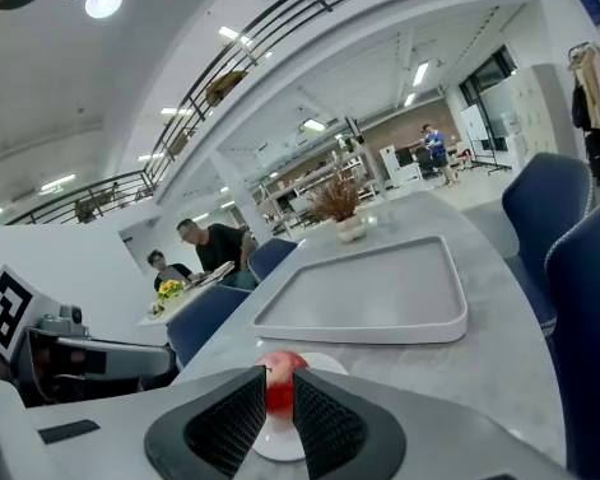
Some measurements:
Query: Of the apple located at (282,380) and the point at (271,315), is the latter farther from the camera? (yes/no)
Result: yes
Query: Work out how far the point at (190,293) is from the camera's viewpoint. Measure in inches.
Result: 44.8
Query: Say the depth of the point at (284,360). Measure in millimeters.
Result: 186
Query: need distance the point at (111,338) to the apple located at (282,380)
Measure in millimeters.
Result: 2652
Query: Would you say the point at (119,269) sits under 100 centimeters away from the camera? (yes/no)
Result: no
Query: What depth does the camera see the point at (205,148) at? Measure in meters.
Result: 3.040
